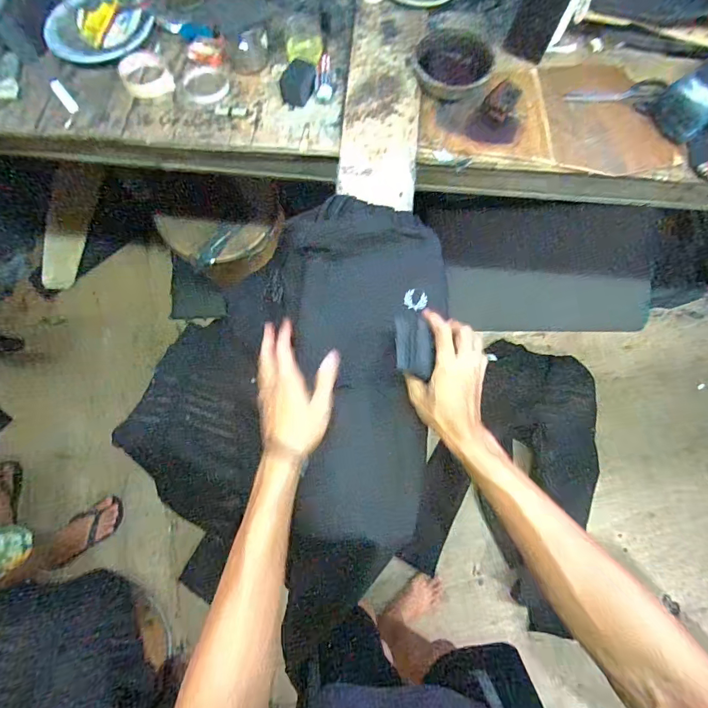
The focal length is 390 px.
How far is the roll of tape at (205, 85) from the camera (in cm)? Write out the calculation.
Endpoints: (181, 84), (229, 84)
Real size ≈ 8.8 cm
Size in the image = 229 − 181 = 48 px
Depth = focal length × real size / size in the image = 390 × 8.8 / 48 = 71.5 cm
